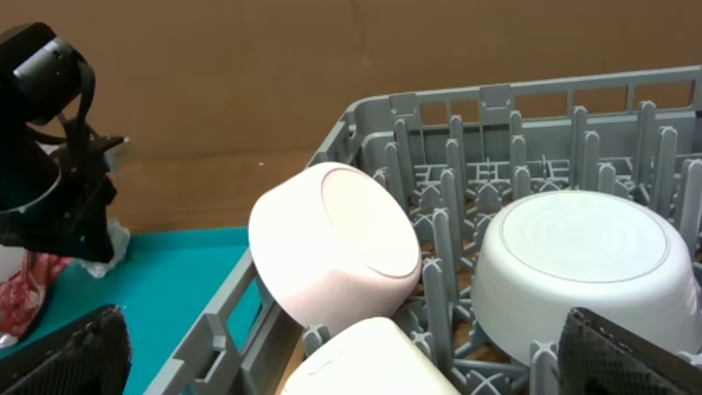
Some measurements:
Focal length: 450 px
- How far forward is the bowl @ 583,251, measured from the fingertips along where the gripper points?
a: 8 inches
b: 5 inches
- b: 5 inches
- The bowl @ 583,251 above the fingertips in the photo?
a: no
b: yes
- b: yes
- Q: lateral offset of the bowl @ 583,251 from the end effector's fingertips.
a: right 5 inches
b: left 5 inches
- a: right 5 inches
